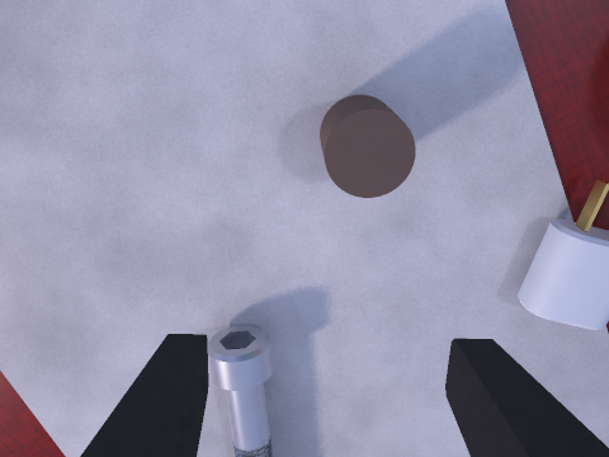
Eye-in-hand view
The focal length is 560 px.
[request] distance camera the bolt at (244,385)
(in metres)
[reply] approx. 0.208 m
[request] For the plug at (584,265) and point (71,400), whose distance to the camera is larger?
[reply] point (71,400)
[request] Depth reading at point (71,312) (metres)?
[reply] approx. 0.223 m
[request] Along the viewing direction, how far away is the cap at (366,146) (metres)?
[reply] approx. 0.169 m
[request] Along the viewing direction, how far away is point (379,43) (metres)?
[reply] approx. 0.189 m
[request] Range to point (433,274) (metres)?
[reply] approx. 0.220 m
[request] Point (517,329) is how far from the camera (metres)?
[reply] approx. 0.230 m
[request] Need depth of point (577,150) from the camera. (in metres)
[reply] approx. 0.205 m
